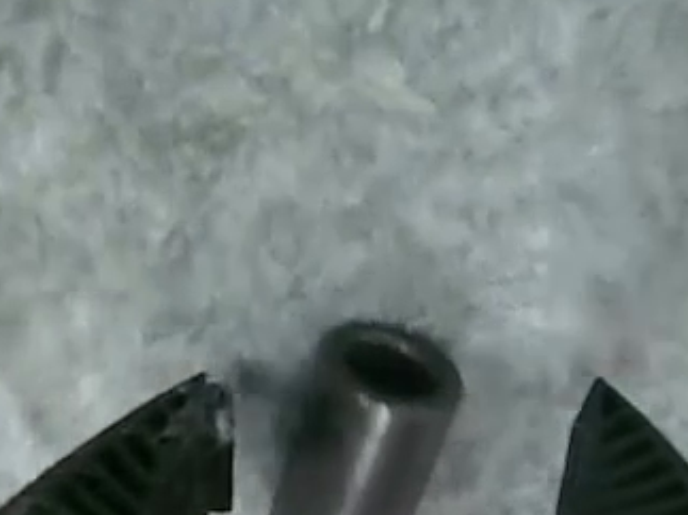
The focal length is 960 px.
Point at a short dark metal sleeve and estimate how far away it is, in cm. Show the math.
Pixel: (356, 467)
Edge pixels: (284, 439), (423, 494)
Span in pixels = √((423 − 284)² + (494 − 439)²) = 149 px
True span ≈ 1.8 cm
Distance = focal length × true span / span in pixels = 960 × 1.8 / 149 = 11.6 cm
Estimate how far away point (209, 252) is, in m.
0.114
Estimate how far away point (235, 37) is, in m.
0.100
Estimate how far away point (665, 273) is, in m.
0.115
